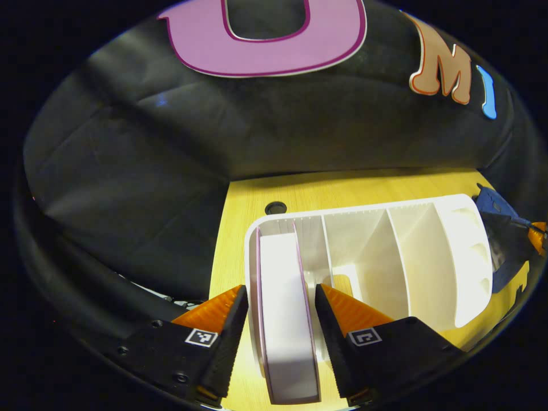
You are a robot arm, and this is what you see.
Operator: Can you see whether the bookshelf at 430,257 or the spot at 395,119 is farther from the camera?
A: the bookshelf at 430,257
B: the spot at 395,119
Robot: B: the spot at 395,119
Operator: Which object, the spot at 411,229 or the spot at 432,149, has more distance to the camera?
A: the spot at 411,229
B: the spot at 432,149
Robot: B: the spot at 432,149
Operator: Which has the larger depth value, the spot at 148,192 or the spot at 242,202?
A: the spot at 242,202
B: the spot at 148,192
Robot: A: the spot at 242,202
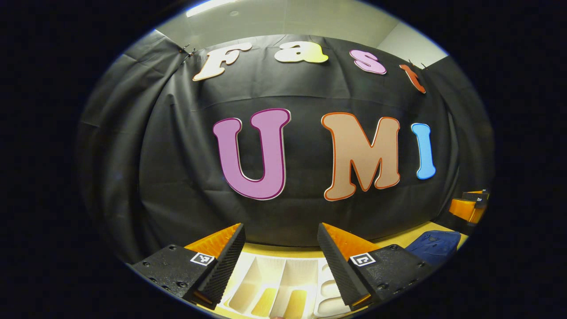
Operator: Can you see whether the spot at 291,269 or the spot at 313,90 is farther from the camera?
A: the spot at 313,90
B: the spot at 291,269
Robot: A: the spot at 313,90
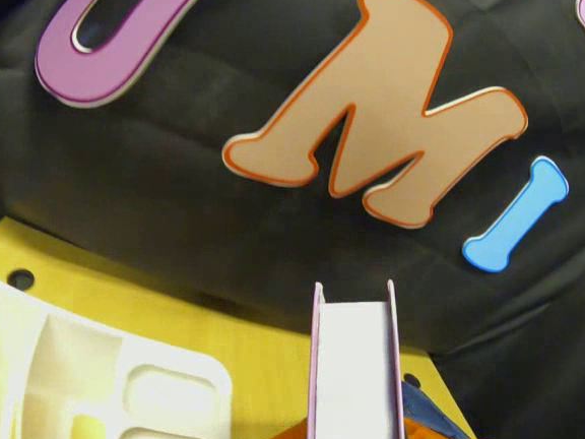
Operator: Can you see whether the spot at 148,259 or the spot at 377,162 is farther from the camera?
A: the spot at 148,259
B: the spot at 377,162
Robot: A: the spot at 148,259
